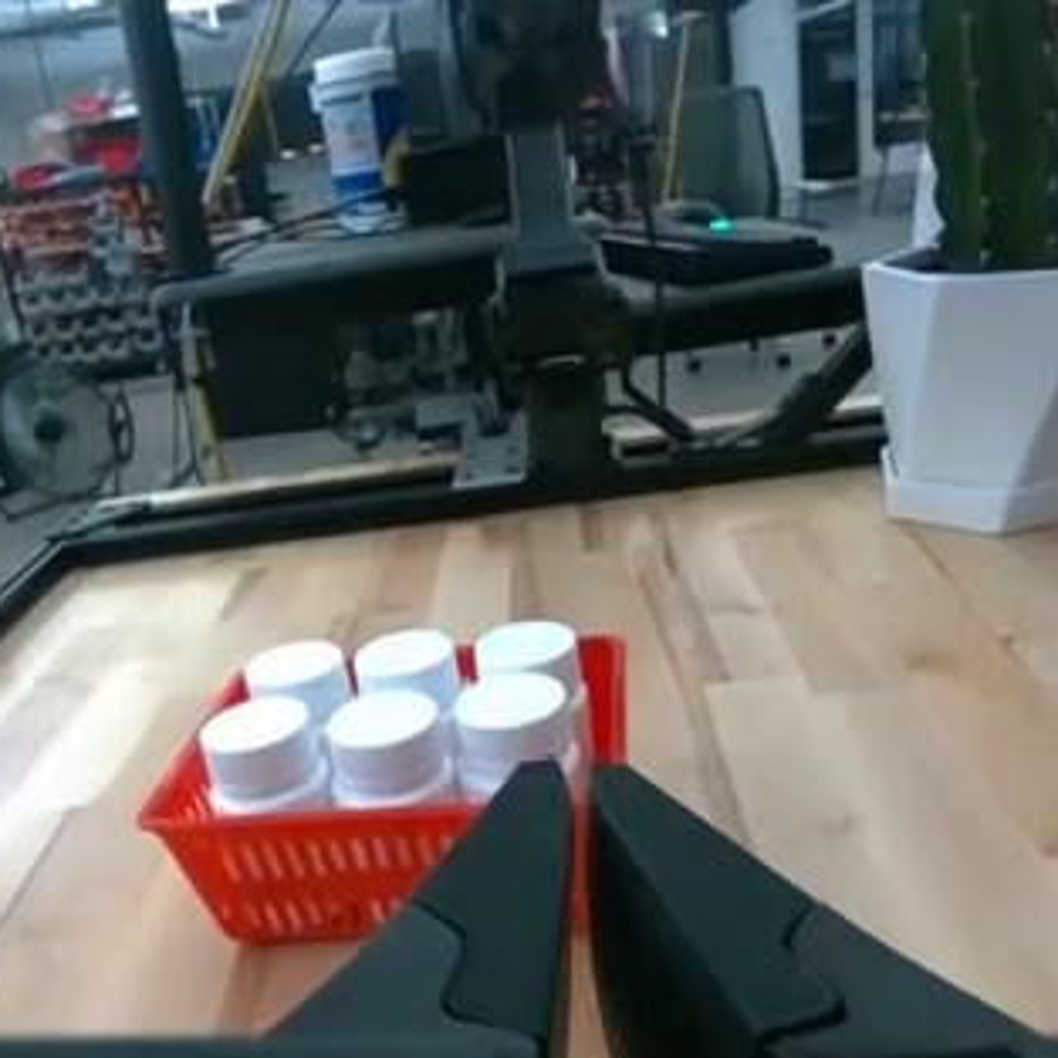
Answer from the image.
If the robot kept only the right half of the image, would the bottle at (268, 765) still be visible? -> no
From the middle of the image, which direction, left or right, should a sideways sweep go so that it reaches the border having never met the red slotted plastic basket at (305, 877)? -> right
